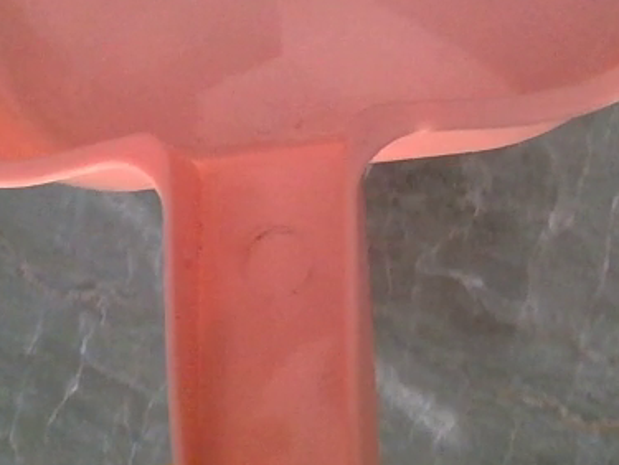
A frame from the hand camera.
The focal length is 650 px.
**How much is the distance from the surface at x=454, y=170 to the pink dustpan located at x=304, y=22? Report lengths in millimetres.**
44 millimeters

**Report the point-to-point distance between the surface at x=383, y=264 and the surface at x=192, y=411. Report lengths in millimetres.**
72 millimeters

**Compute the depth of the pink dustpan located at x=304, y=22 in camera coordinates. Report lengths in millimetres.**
119 millimeters

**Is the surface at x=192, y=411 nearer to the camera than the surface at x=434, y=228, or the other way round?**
the surface at x=192, y=411

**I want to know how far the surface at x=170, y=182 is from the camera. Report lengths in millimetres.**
83 millimeters

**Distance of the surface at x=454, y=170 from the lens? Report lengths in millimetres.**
136 millimeters

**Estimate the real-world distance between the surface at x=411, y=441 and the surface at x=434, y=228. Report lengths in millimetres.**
52 millimeters

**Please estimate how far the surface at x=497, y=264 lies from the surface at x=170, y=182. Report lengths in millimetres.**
82 millimeters

